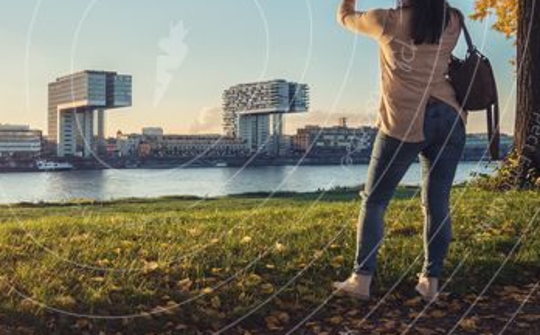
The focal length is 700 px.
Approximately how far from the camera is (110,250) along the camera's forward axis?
7014 mm

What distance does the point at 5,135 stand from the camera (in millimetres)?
69598

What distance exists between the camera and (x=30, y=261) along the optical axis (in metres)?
6.39

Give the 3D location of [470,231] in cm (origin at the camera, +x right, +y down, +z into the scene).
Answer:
(223, 70, 846)

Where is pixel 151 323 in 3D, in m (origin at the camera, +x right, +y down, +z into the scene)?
(-0.89, 1.15, 5.23)

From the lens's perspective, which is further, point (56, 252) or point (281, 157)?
point (281, 157)

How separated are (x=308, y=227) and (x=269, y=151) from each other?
53.8 m

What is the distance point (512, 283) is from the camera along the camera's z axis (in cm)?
693

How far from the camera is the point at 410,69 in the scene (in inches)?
212

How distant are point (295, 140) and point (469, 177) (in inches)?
2152

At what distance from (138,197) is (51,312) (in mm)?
13077

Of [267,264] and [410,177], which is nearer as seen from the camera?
[267,264]

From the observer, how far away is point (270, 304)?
5.84 m

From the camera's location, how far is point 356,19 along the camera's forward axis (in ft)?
18.0

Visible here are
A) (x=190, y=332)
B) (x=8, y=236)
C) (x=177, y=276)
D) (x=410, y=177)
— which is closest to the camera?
(x=190, y=332)

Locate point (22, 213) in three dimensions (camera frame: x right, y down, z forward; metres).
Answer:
(-5.30, 1.00, 14.61)

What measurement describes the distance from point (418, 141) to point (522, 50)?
24.5ft

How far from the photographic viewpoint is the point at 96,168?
7737cm

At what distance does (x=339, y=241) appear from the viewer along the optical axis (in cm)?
776

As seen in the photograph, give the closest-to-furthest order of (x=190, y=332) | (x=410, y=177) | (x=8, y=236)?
(x=190, y=332) < (x=8, y=236) < (x=410, y=177)

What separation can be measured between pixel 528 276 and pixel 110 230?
4.43 meters

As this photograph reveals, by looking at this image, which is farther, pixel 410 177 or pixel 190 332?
pixel 410 177

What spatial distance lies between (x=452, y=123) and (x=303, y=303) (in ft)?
6.10
